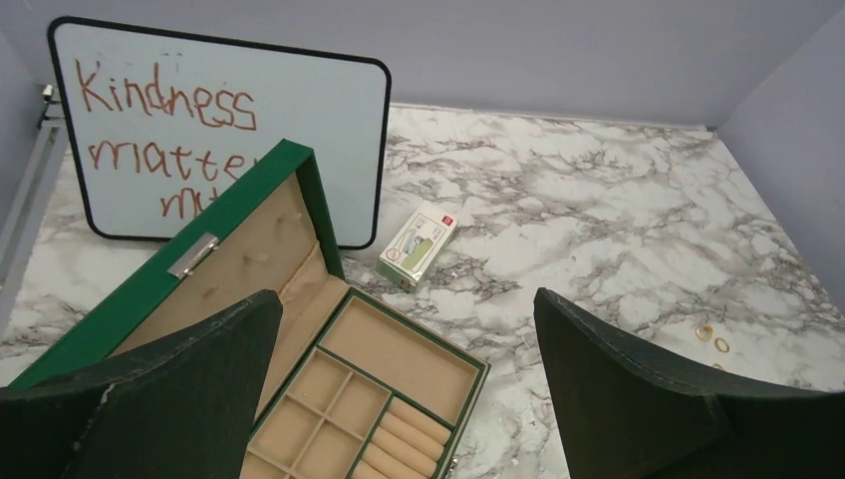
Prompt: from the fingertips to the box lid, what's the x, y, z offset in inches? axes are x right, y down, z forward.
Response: [-6.1, 0.7, 3.1]

